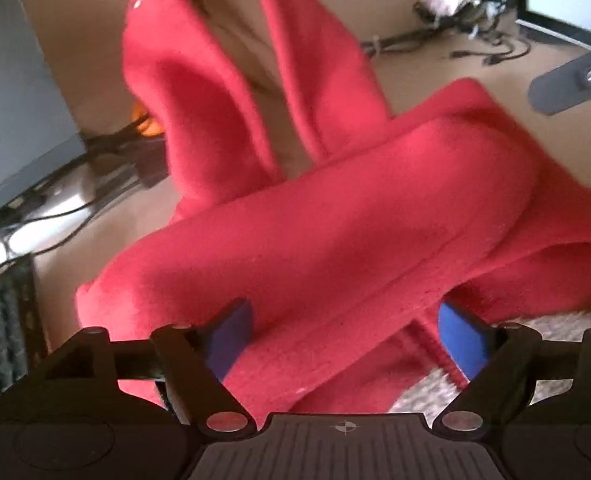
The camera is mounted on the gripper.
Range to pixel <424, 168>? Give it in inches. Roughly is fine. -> 8 inches
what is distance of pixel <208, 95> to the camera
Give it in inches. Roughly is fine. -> 10 inches
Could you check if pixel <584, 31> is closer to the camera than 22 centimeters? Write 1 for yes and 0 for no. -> 0
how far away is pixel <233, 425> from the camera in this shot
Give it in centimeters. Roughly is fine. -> 7 centimeters
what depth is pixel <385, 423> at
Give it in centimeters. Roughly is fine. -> 6 centimeters
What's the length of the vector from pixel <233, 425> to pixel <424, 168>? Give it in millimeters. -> 174 millimeters
